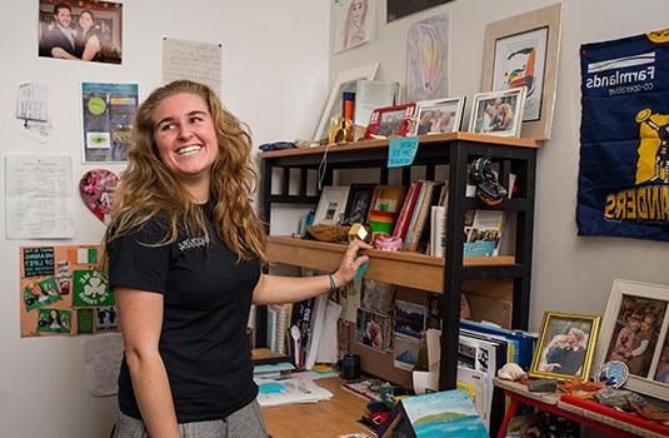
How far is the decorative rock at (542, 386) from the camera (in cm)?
143.4
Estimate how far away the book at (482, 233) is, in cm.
177.0
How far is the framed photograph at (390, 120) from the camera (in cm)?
205.9
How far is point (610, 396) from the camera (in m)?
1.33
